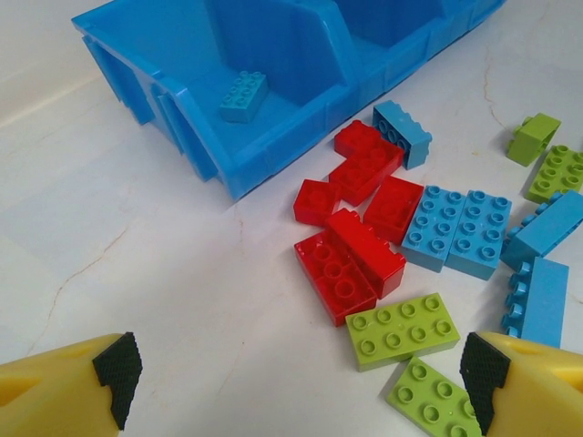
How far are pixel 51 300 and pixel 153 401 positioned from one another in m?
0.13

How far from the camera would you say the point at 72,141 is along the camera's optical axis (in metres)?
0.41

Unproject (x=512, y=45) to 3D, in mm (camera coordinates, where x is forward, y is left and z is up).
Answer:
(425, -264, 206)

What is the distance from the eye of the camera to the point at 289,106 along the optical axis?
0.40 m

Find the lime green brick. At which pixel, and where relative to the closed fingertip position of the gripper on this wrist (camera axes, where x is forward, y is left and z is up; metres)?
[401,330], offset (0.129, -0.066, -0.035)

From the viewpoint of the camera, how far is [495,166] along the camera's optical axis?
0.32m

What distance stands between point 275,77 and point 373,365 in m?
0.31

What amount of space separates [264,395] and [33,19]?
1.708ft

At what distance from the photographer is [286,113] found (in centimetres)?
39.1

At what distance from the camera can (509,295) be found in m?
0.23

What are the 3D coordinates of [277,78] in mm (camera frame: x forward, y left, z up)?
(394, 16, 154)

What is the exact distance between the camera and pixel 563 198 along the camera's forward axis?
0.25 meters

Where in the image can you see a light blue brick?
[243,96]

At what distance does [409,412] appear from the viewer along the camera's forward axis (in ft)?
0.67

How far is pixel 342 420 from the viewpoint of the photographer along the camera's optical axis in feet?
0.70

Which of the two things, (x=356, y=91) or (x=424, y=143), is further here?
(x=356, y=91)

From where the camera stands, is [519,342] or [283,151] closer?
[519,342]

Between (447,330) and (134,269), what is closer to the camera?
(447,330)

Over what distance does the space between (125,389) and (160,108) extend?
0.24 m
